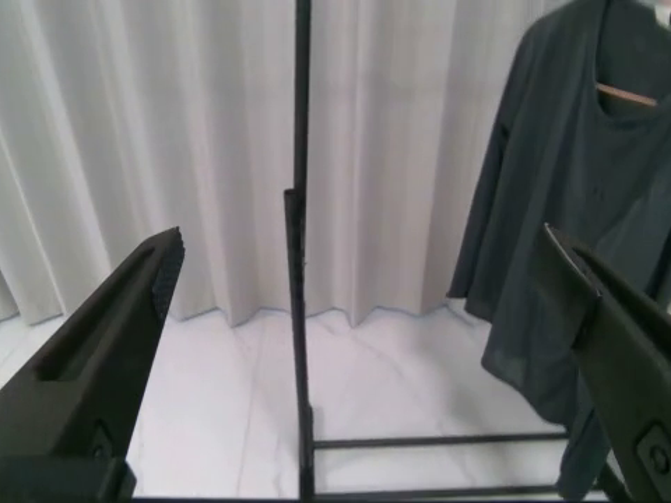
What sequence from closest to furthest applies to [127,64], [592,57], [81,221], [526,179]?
[592,57] → [526,179] → [127,64] → [81,221]

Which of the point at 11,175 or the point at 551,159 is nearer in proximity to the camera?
the point at 551,159

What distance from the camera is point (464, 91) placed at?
4.159 ft

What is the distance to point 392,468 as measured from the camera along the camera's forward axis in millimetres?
1125

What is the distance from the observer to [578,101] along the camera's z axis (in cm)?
69.3

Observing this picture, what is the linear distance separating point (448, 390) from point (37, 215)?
4.375 ft

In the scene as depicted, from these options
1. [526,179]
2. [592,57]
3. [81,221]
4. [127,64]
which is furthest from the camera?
[81,221]

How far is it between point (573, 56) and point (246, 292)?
3.885 feet

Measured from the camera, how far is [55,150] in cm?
127.0

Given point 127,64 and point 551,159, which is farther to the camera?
point 127,64

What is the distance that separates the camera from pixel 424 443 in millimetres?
1185

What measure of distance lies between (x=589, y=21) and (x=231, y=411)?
46.61 inches

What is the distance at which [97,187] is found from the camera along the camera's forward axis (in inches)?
51.74

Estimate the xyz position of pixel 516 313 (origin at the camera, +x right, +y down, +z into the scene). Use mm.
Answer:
(350, 121, 890)

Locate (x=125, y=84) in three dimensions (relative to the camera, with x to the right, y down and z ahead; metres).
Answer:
(-0.562, -0.447, 1.191)

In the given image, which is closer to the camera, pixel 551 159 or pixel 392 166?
pixel 551 159

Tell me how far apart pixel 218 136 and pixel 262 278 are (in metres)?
0.525

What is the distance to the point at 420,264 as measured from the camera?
1528 millimetres

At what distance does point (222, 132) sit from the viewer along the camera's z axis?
128.4cm

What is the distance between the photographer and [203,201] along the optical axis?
4.560 feet

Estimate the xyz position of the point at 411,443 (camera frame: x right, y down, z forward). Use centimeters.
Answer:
(19.8, 50.2, 118.5)

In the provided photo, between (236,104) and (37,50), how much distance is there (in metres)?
0.513

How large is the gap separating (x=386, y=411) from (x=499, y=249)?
24.42 inches
